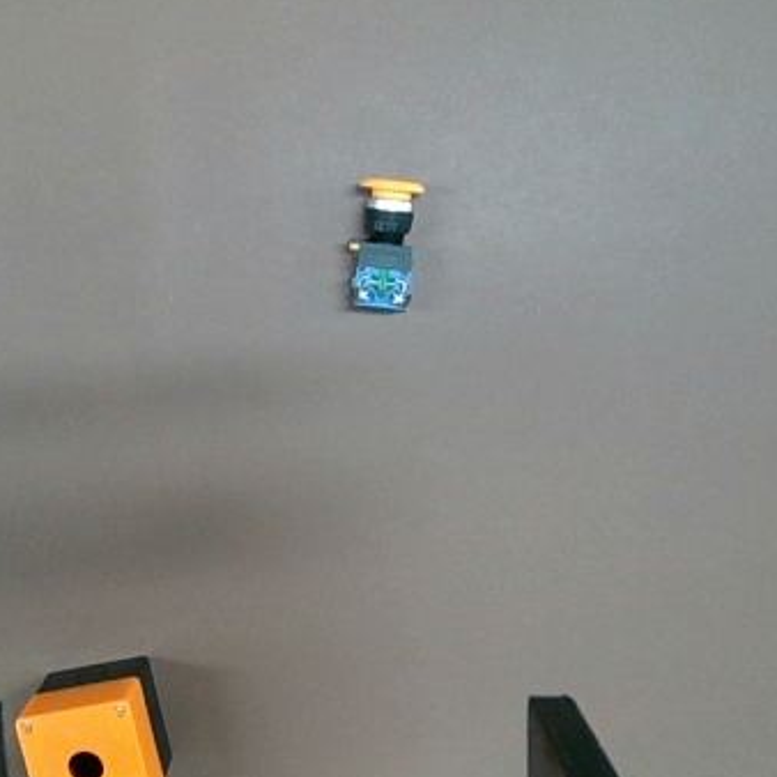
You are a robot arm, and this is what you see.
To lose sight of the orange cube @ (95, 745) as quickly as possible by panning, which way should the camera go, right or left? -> right
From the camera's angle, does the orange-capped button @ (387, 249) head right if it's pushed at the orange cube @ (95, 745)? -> no
